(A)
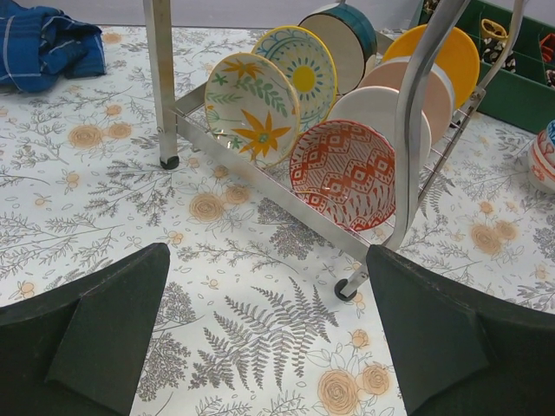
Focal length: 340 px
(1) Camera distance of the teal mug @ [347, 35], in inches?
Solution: 16.0
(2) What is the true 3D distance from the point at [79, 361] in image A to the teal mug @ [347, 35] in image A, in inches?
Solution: 17.0
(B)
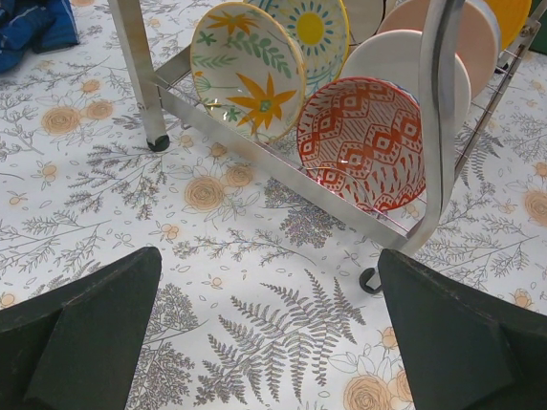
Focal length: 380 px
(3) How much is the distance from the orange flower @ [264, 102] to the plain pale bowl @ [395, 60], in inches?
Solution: 5.0
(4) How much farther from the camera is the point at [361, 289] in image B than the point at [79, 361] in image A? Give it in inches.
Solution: 10.3
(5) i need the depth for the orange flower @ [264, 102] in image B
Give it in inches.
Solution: 14.6
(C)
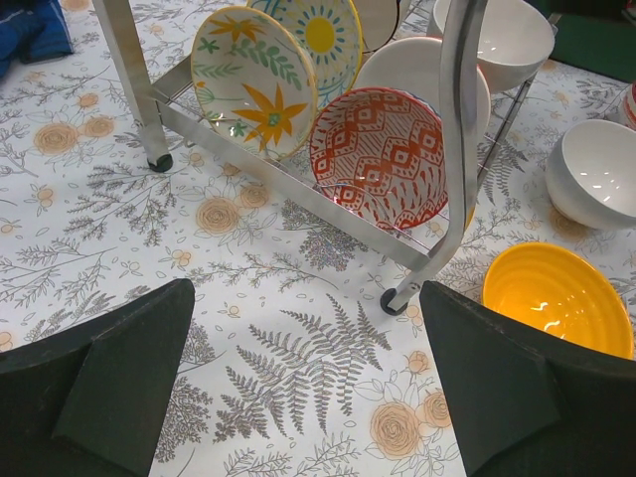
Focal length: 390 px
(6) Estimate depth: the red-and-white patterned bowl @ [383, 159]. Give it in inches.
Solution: 13.0
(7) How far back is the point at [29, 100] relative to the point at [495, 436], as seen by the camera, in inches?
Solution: 12.0
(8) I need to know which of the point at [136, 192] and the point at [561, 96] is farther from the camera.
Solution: point at [561, 96]
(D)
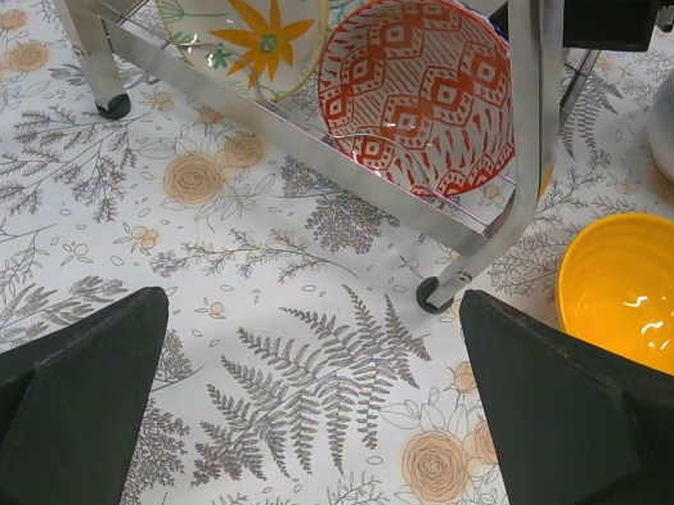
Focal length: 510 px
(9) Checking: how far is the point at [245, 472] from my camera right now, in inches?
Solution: 11.0
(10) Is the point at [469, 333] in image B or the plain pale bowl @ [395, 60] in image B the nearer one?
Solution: point at [469, 333] in image B
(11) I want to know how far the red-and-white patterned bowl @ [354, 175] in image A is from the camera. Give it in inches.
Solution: 14.5
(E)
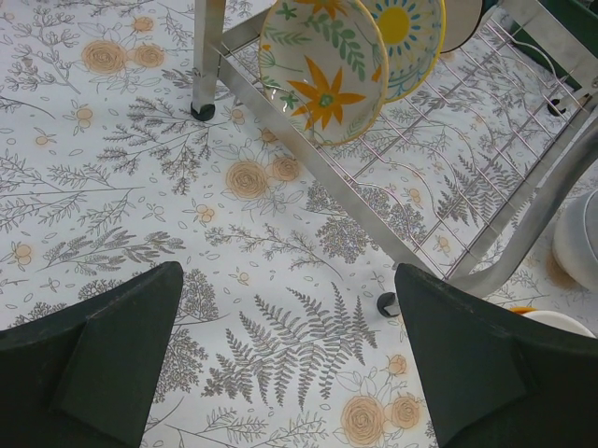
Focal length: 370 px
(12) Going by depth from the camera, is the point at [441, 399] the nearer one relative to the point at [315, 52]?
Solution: Yes
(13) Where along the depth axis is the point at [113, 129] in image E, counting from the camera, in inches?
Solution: 13.0
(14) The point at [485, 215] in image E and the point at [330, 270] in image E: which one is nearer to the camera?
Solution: point at [330, 270] in image E
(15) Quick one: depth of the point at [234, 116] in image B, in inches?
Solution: 14.8
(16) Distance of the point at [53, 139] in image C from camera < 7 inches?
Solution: No
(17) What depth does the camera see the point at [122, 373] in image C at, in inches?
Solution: 3.8
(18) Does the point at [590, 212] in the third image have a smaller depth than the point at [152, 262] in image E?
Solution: No
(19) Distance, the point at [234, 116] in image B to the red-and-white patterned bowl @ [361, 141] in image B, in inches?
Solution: 5.0
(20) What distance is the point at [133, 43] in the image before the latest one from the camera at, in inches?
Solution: 11.5
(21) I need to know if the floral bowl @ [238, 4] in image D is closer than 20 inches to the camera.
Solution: Yes
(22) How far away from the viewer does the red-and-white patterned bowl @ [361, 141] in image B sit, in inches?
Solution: 13.4
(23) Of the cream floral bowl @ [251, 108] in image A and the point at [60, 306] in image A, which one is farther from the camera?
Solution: cream floral bowl @ [251, 108] in image A
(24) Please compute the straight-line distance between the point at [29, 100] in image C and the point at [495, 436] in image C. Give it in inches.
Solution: 19.3
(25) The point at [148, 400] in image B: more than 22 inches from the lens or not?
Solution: No
